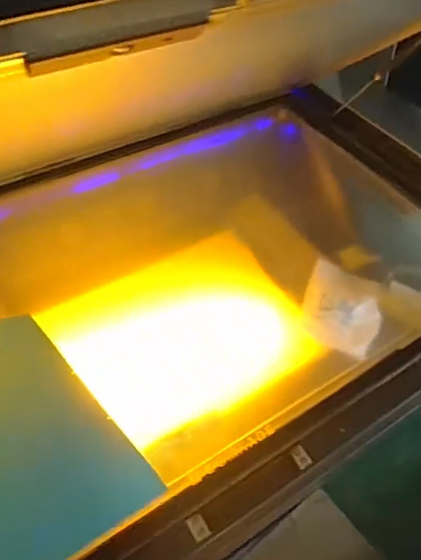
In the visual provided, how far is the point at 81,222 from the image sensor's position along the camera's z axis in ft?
4.05

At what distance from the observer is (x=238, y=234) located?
1264 mm

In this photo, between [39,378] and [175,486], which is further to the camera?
[39,378]

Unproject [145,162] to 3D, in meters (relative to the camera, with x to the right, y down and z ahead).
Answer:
(-0.174, -0.322, 1.279)

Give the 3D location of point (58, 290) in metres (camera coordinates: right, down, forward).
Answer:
(-0.386, 0.027, 1.221)

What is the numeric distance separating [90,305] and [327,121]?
0.80 m

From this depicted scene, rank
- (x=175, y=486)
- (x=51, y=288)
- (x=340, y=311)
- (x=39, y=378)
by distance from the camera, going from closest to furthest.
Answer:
(x=175, y=486)
(x=39, y=378)
(x=340, y=311)
(x=51, y=288)

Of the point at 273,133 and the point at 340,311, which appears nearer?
the point at 340,311

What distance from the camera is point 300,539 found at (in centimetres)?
130.4

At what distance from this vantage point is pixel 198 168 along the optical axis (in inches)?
50.77

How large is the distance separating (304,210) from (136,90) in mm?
550

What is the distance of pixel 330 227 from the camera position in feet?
4.16

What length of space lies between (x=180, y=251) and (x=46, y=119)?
1.515ft

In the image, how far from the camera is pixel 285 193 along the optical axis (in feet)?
4.26

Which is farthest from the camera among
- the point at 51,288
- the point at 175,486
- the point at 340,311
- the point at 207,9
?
the point at 51,288

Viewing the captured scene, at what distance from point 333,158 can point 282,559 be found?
113.7 centimetres

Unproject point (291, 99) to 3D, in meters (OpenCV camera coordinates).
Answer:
(0.220, -0.488, 1.227)

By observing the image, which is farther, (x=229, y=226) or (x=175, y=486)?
(x=229, y=226)

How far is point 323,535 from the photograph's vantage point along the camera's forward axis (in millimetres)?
1299

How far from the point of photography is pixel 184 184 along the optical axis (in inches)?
50.80

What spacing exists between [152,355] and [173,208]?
1.635 feet

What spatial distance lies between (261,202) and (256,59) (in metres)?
0.36

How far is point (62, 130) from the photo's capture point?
119.2 cm
